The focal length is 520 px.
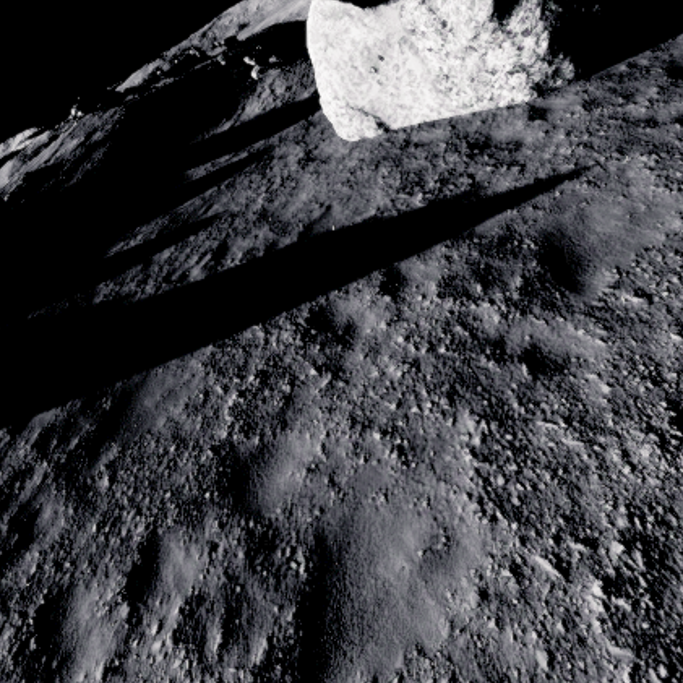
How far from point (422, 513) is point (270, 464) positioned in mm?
1700

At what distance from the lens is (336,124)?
1076cm

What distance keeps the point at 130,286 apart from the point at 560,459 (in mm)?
8427

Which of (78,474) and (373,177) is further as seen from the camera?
(373,177)

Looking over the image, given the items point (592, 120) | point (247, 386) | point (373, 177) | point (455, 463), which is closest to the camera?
point (455, 463)

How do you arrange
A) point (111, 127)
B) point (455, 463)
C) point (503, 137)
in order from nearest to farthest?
point (455, 463), point (503, 137), point (111, 127)

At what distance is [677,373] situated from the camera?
4093mm

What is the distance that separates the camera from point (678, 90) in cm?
686

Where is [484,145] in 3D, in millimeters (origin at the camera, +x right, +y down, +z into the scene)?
(2260, -3142, 8099)

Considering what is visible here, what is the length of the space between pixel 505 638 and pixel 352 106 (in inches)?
366

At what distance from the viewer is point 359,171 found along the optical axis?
31.0 ft

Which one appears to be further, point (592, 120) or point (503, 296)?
point (592, 120)

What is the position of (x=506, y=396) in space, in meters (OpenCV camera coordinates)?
(1.43, 0.46, 4.61)

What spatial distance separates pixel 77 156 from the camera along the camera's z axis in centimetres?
1943

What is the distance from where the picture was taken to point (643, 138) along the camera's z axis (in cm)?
642

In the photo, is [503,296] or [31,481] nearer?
[503,296]

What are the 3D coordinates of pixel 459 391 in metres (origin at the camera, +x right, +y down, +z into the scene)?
(1.08, 0.44, 4.87)

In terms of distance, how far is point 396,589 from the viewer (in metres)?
3.88

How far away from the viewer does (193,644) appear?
4249mm

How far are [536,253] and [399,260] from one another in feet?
5.69

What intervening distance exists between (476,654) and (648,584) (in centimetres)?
112

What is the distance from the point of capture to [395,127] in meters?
10.2

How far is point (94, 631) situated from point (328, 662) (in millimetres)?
2335
